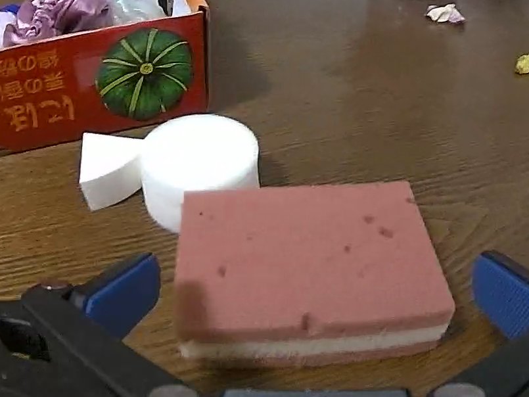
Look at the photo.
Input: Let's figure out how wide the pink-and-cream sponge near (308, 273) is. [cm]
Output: Best guess: 10.1 cm.
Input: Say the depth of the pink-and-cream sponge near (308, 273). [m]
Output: 0.175 m, roughly.
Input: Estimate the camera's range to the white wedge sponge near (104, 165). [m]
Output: Looks like 0.232 m.
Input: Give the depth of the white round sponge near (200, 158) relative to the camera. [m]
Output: Somewhere near 0.225 m.
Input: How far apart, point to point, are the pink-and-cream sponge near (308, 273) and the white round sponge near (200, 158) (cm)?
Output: About 8.2 cm apart.
